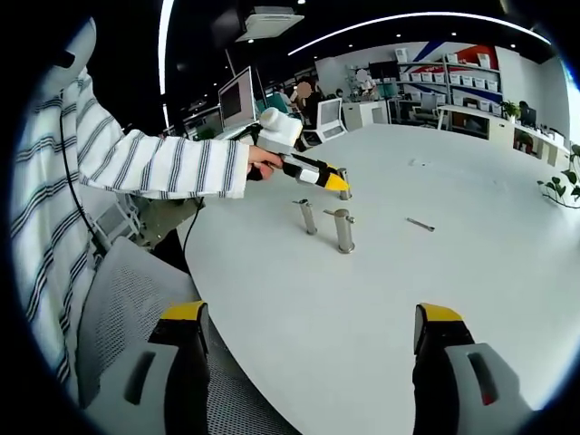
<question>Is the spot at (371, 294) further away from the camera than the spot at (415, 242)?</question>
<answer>no</answer>
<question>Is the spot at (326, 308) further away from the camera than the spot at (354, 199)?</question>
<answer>no</answer>
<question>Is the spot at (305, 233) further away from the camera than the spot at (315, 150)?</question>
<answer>no</answer>
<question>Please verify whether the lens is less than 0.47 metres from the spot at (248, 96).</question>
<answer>no</answer>
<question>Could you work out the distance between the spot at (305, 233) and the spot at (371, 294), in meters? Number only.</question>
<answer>0.161</answer>
